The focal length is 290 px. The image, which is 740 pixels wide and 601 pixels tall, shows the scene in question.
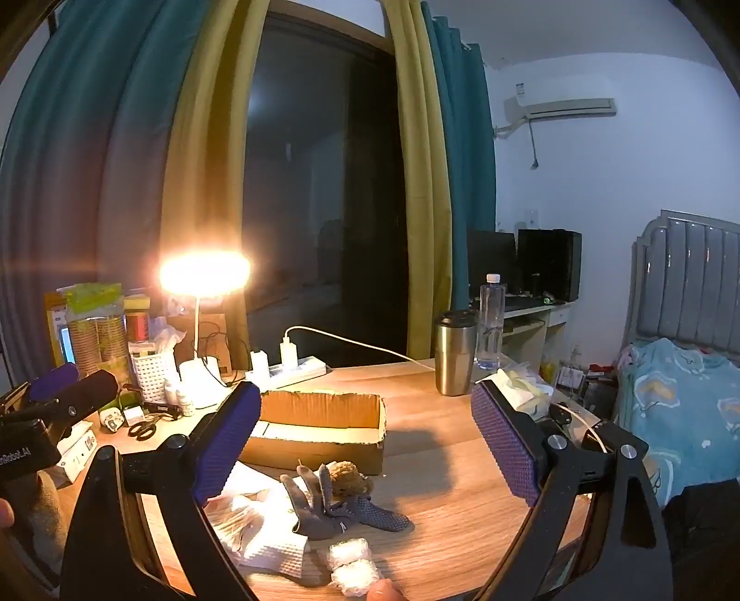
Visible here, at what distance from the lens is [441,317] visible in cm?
54.7

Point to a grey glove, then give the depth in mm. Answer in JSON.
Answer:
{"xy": [338, 509], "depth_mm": 254}

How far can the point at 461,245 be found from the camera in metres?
1.179

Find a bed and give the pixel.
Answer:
[685, 393]

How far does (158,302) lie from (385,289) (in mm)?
882

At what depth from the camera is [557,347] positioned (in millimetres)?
1735

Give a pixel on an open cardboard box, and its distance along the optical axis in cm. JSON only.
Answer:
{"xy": [319, 428], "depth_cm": 45.3}

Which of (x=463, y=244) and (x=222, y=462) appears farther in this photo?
(x=463, y=244)

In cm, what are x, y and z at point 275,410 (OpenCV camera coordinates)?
(-15.7, 18.9, 45.5)

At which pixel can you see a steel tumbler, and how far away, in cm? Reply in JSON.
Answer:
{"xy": [456, 354], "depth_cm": 52.2}

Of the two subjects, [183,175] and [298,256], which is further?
[298,256]

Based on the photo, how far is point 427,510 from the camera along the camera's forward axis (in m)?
0.272

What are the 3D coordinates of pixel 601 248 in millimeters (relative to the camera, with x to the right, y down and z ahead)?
(1618, -369, 1425)

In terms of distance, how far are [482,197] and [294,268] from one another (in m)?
1.195

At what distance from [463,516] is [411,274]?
0.932m

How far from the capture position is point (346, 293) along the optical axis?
1.170 meters

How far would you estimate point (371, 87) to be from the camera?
3.946 feet

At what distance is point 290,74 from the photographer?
3.099ft

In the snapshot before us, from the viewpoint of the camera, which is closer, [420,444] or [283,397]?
[420,444]

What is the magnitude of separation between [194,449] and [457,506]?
1.100 ft

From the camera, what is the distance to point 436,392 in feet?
1.872
